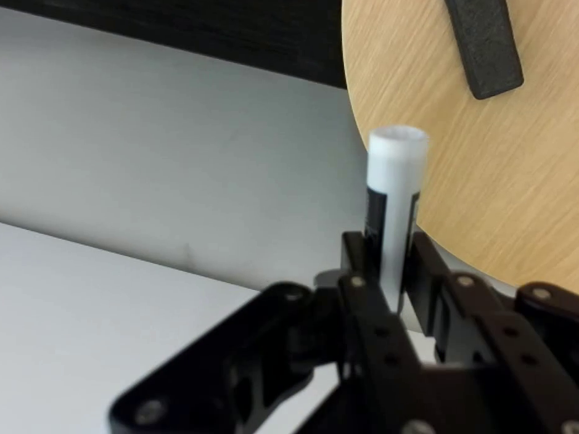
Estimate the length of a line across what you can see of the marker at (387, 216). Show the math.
Real size ≈ 1.6 cm
Endpoints: (367, 213), (414, 221)
Apparent size = √((414 - 367)² + (221 - 213)²) = 48 px
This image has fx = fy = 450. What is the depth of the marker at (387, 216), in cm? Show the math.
Depth = focal length × real size / apparent size = 450 × 1.6 / 48 = 15.0 cm
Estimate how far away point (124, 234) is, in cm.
62.1
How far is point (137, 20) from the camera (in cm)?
127.2
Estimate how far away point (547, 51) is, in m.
0.458
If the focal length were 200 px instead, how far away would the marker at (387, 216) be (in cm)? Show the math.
Depth = focal length × real size / apparent size = 200 × 1.6 / 48 = 6.7 cm
